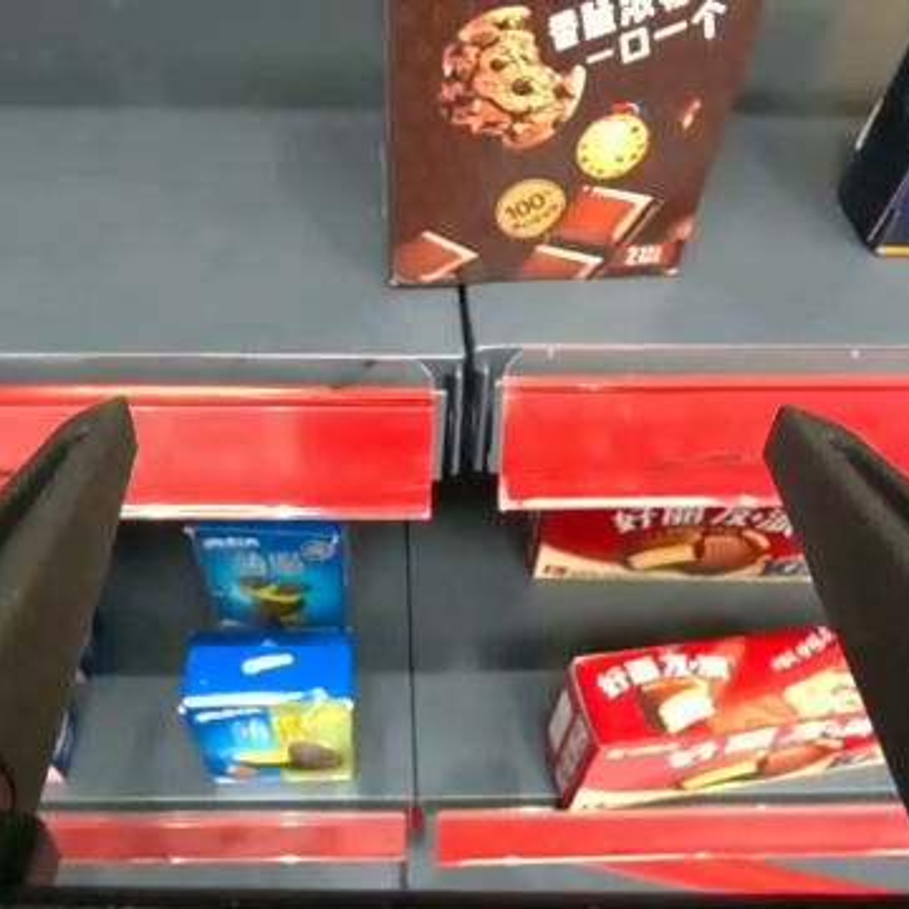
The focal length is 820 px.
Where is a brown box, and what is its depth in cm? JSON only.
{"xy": [561, 97], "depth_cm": 22.2}
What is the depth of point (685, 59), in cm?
21.8
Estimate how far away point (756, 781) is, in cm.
56.6
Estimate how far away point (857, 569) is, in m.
0.099
